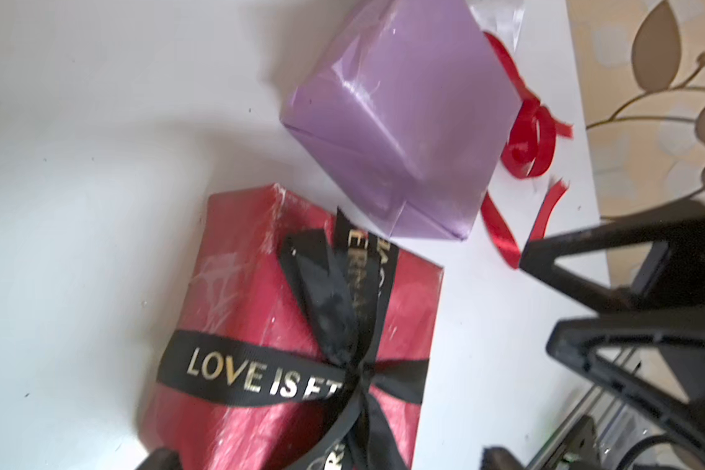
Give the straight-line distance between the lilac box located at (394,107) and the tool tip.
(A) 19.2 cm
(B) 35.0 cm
(A) 19.2 cm
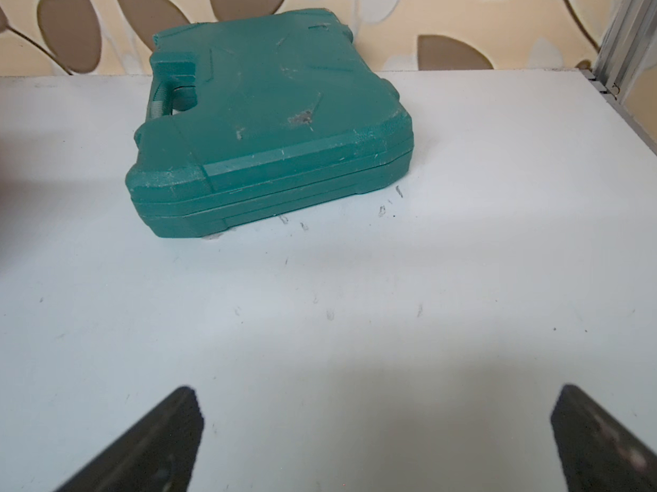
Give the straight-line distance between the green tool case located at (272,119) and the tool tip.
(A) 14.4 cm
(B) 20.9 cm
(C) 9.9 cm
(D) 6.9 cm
(B) 20.9 cm
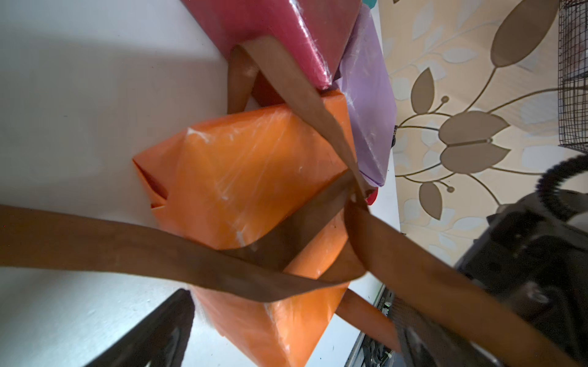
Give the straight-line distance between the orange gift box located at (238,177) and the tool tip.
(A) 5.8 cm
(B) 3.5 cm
(A) 5.8 cm
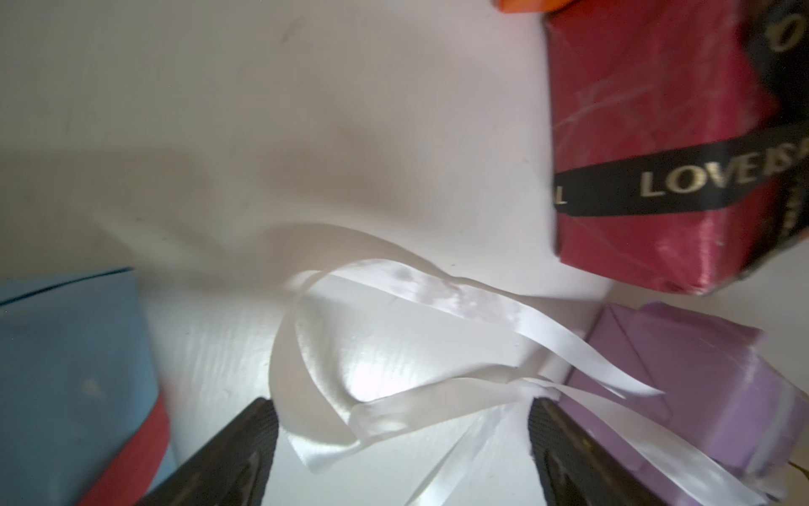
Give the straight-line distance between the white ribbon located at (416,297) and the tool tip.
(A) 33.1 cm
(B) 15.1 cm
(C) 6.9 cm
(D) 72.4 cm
(C) 6.9 cm
